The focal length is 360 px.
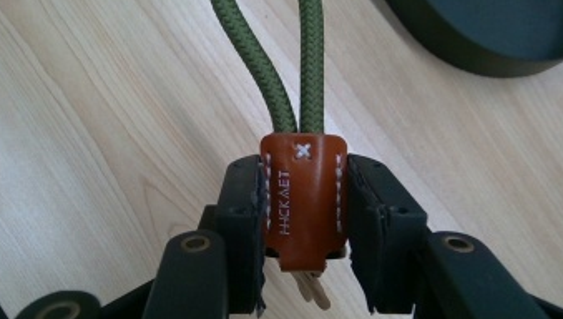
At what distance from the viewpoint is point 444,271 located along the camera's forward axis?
2.50 inches

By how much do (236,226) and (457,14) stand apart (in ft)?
0.73

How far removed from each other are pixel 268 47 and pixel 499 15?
0.486ft

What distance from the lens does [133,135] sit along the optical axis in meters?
0.21

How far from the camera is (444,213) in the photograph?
0.21 m

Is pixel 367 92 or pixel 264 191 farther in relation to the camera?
pixel 367 92

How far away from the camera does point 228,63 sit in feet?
0.71

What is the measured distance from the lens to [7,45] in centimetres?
20.7

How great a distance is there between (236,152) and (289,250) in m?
0.12

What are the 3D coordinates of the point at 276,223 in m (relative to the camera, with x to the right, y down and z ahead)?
(-0.001, 0.017, 0.094)

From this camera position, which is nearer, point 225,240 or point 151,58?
point 225,240

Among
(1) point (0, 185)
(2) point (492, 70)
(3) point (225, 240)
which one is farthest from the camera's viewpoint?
(2) point (492, 70)

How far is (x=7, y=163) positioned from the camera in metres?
0.20

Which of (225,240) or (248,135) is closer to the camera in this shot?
(225,240)

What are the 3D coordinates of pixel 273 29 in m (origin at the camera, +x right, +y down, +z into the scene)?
(-0.005, -0.079, 0.220)

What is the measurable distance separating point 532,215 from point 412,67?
0.377 ft

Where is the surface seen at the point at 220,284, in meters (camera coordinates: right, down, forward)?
(-0.010, 0.021, 0.059)

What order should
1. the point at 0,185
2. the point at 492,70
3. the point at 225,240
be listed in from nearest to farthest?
the point at 225,240
the point at 0,185
the point at 492,70

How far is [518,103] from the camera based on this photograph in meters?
0.23

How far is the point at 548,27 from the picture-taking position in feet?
0.76

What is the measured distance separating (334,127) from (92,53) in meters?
0.15

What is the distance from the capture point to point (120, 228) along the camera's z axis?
0.655 feet
